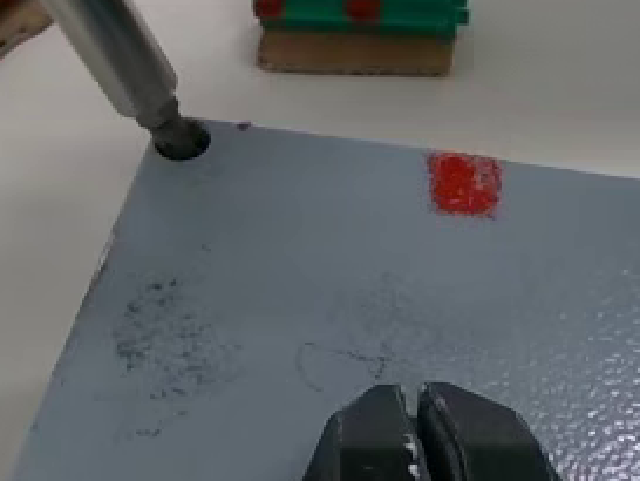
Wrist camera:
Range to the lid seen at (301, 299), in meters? 0.109 metres, roughly.
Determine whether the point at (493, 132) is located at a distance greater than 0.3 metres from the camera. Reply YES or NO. NO
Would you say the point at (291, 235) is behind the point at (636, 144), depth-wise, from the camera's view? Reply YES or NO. NO
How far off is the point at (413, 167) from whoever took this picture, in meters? The depth is 0.120 metres.
